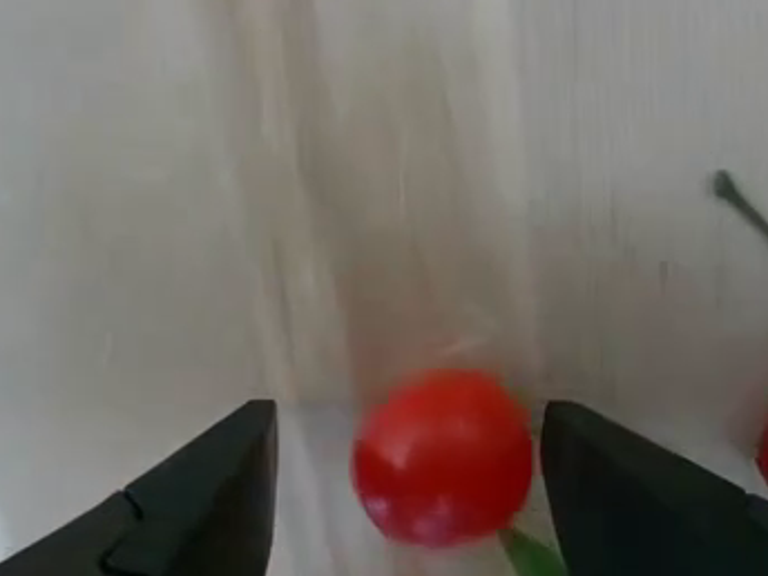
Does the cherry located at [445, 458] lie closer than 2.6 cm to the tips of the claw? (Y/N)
Y.
